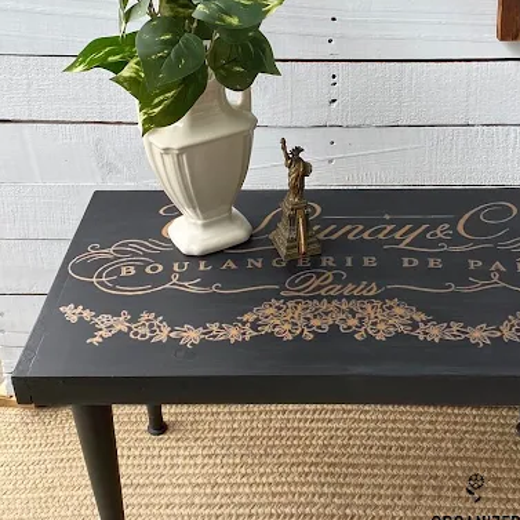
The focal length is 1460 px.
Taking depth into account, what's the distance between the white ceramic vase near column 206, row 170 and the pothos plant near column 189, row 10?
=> approximately 22.8 cm
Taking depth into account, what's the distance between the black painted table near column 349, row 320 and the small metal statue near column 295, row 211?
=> approximately 18.2 cm
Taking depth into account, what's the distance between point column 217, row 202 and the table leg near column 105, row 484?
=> approximately 41.0 cm
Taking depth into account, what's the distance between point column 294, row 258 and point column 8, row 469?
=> approximately 63.3 cm
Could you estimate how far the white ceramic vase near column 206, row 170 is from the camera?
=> approximately 195.9 cm
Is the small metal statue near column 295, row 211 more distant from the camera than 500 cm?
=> nope
